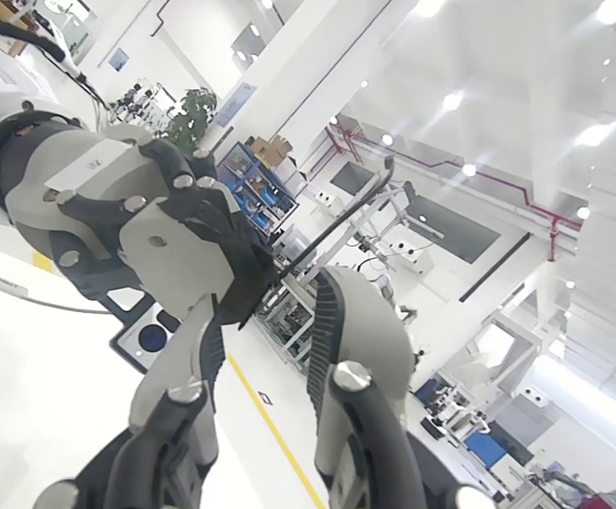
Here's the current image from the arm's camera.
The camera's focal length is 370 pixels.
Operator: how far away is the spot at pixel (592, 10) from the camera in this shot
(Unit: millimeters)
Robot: 4608 mm
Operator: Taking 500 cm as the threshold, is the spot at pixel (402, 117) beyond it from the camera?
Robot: yes
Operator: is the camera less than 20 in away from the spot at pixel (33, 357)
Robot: yes
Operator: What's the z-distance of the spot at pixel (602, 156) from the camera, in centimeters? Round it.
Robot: 514 cm
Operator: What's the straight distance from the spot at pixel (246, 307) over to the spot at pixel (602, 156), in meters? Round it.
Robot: 6.30 m
